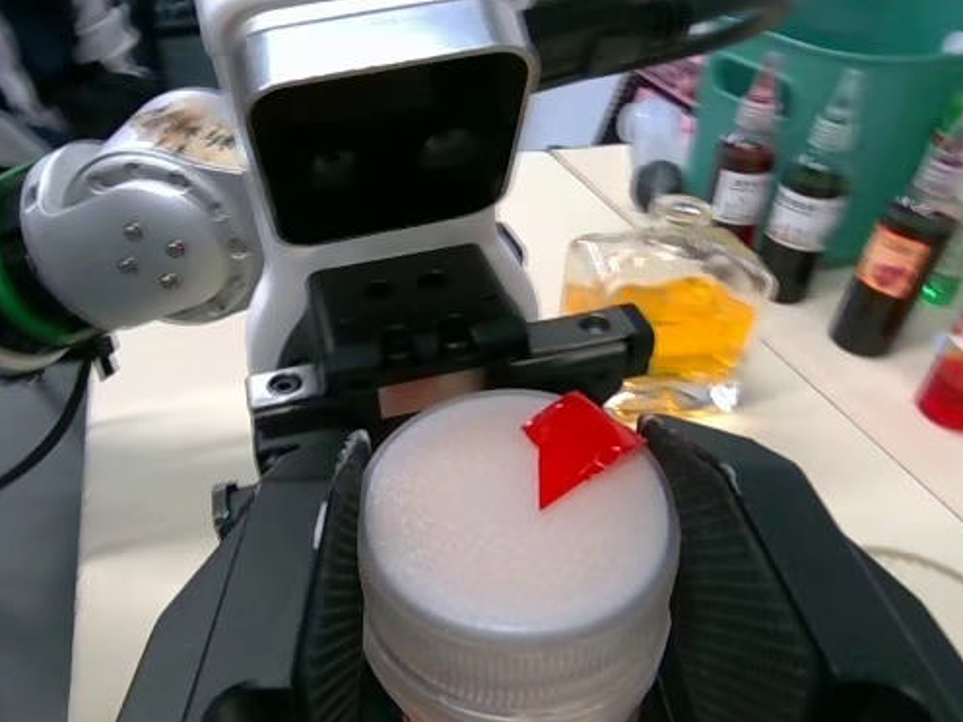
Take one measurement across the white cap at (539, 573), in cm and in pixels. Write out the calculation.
Physical size ≈ 3.3 cm
Edge pixels: (362, 573), (674, 573)
Size in pixels = 674 - 362 = 312 px
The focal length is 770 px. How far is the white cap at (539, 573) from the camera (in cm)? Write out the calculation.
Depth = focal length * physical size / size in pixels = 770 * 3.3 / 312 = 8.1 cm
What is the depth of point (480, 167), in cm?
12.3
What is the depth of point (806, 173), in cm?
45.4
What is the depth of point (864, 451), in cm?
39.5
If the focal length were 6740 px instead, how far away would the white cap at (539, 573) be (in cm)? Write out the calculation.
Depth = focal length * physical size / size in pixels = 6740 * 3.3 / 312 = 71.3 cm
